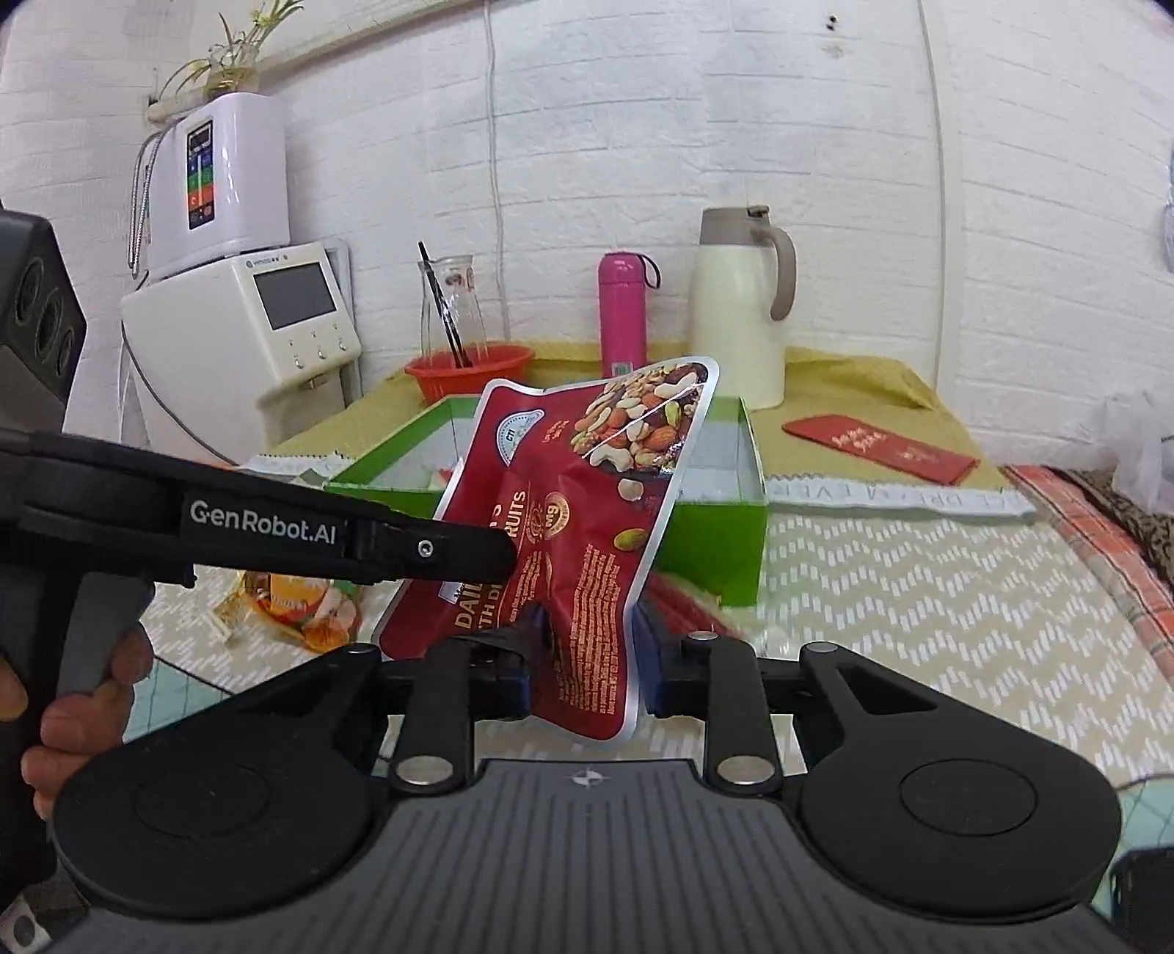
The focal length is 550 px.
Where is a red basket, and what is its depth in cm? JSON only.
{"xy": [438, 376], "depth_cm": 67.8}
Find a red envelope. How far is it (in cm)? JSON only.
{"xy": [837, 432], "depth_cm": 56.3}
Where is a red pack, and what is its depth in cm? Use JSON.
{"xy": [577, 468], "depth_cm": 15.6}
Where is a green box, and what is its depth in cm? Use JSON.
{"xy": [715, 531], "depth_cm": 28.7}
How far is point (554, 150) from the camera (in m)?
0.705
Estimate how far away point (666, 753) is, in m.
0.214
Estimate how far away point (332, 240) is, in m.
0.836
